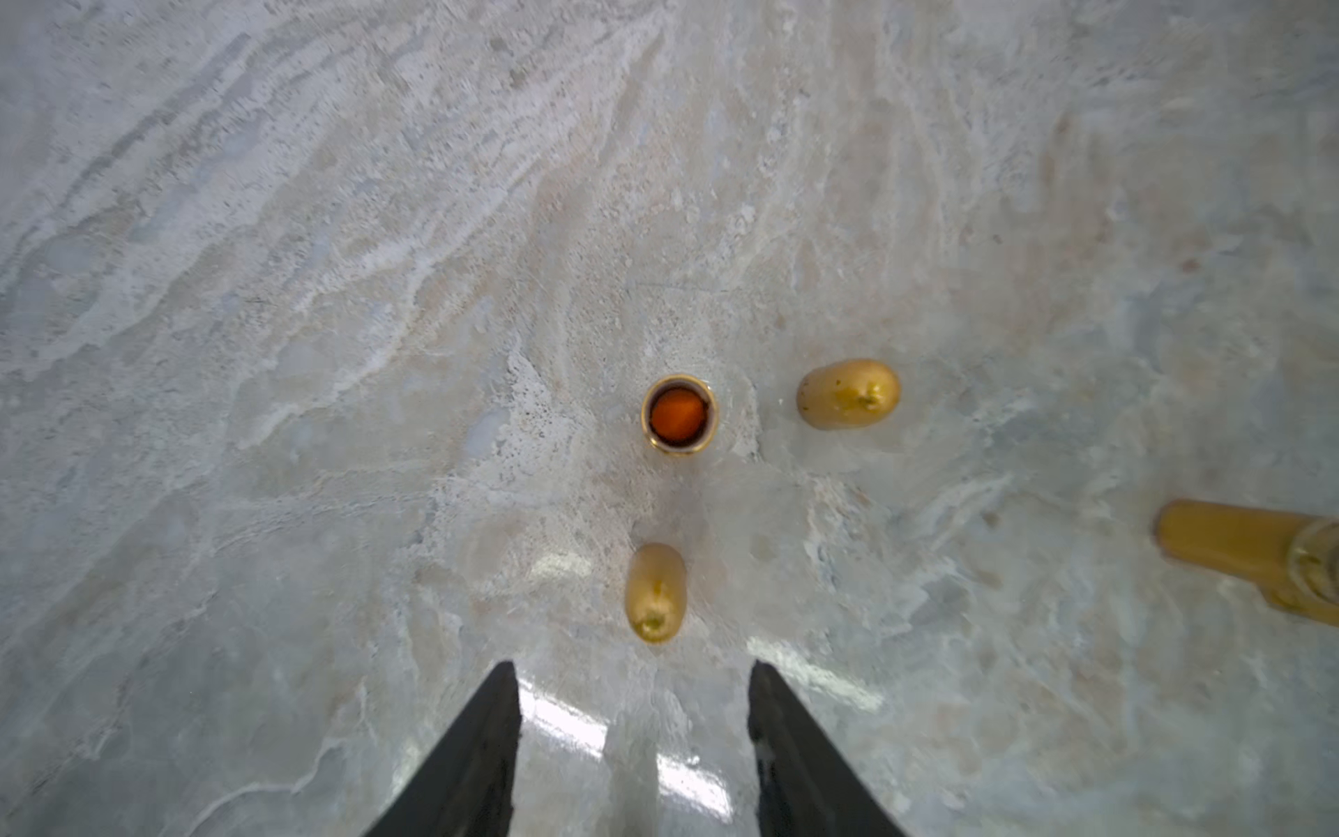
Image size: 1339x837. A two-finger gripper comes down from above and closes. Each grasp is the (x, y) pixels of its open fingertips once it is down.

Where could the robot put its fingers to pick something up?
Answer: [[616, 385], [741, 452]]

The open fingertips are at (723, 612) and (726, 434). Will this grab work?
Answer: No

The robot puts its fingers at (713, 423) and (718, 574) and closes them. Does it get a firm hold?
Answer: No

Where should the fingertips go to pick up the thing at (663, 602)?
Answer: [[595, 571], [718, 589]]

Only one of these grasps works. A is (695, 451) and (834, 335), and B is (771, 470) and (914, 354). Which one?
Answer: B

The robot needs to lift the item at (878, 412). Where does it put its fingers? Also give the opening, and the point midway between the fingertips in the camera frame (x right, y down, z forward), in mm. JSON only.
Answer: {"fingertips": [[818, 330], [841, 462]], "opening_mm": 38, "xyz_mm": [58, -6, 142]}

